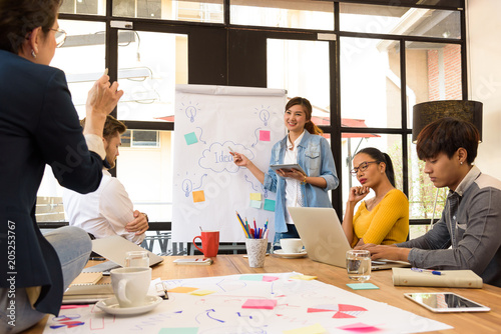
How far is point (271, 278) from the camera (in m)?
1.195
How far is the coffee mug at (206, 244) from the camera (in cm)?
167.5
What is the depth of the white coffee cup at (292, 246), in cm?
172.8
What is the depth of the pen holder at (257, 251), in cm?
141.2
